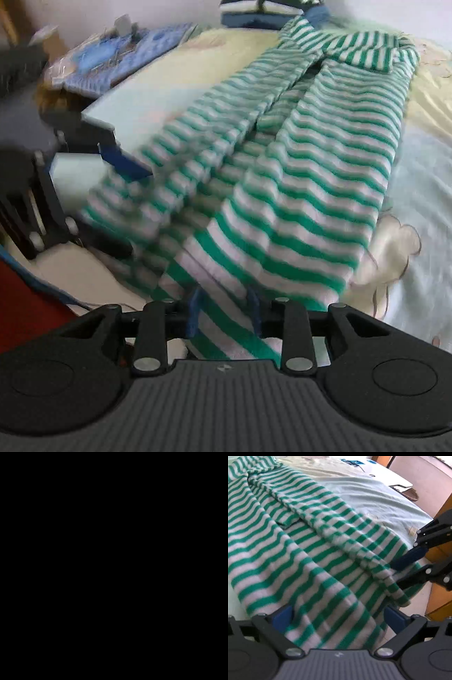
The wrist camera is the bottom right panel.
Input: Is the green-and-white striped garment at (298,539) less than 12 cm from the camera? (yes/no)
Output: No.
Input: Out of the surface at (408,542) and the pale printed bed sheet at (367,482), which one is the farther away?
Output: The pale printed bed sheet at (367,482).
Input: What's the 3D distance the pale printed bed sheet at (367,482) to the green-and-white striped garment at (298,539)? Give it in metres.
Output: Approximately 0.329 m.
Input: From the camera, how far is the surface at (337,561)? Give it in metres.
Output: Approximately 0.202 m.
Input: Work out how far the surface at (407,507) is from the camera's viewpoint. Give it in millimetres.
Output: Approximately 370 mm.
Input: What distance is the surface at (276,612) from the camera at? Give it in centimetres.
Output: Approximately 11.1 cm.
